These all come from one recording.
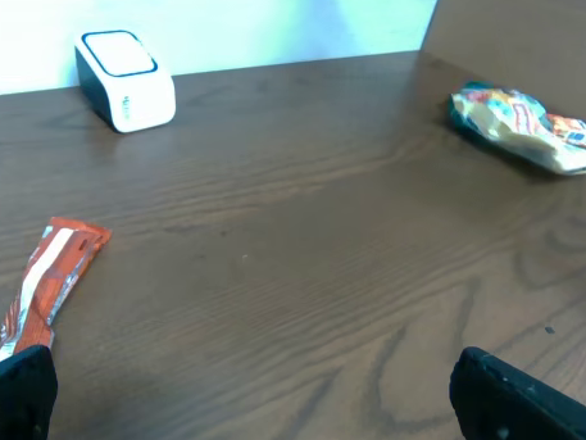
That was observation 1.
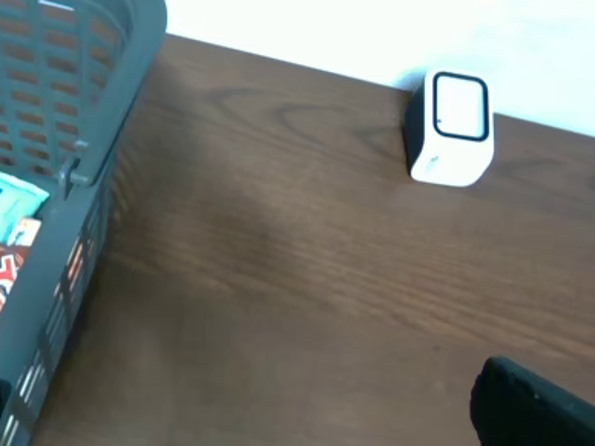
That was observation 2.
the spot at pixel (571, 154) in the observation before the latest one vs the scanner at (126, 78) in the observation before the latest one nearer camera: the scanner at (126, 78) in the observation before the latest one
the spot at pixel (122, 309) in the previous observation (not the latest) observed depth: 30.5 cm
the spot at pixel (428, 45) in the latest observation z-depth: 65.1 cm
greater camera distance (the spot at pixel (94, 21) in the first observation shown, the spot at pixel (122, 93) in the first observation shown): the spot at pixel (94, 21) in the first observation shown
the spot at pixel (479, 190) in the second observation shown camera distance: 66.3 cm
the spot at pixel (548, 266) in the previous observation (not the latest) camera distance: 46.7 cm
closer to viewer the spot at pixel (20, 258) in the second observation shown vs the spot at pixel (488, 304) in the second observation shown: the spot at pixel (20, 258) in the second observation shown
